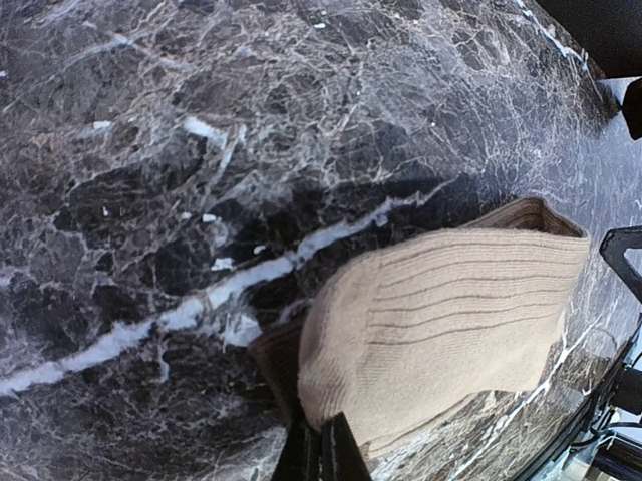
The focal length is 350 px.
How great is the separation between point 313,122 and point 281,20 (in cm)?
3.1

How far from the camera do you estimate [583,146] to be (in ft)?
0.574

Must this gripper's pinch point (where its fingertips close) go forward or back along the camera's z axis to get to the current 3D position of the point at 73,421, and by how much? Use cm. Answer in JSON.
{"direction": "back", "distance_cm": 2.1}

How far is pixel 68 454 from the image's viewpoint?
0.069 m

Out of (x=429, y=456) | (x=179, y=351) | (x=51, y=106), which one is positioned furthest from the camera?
(x=429, y=456)

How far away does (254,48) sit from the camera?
79 mm

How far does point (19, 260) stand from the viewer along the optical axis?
61 mm

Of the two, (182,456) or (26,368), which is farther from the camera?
(182,456)

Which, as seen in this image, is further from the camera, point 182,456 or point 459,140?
point 459,140

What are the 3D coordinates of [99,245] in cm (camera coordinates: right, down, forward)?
(-4.9, 0.1, 7.0)

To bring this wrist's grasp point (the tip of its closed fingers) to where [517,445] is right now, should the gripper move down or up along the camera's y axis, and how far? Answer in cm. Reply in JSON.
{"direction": "down", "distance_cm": 10.3}

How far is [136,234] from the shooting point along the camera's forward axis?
74mm

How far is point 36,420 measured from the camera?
2.54 inches

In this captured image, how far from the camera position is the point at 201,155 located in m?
0.078

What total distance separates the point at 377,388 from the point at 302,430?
0.036 m

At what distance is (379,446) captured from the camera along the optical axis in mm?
117

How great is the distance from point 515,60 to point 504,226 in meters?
0.082

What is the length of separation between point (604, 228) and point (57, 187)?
0.335 metres

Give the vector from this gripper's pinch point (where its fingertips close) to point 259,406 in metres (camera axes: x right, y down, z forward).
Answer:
(-0.018, -0.002, 0.004)

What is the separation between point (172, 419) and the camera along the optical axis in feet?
0.272

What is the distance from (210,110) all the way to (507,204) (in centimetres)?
12.3

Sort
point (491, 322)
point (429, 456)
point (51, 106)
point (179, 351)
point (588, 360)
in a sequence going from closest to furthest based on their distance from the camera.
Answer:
point (51, 106) → point (179, 351) → point (491, 322) → point (429, 456) → point (588, 360)

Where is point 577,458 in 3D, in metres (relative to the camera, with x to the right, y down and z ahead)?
(0.406, 0.332, 0.345)

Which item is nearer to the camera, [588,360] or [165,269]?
[165,269]

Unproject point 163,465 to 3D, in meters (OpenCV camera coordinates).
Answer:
(-0.046, 0.068, 0.083)

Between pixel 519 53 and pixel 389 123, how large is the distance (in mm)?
100

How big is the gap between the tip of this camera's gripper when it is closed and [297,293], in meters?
0.038
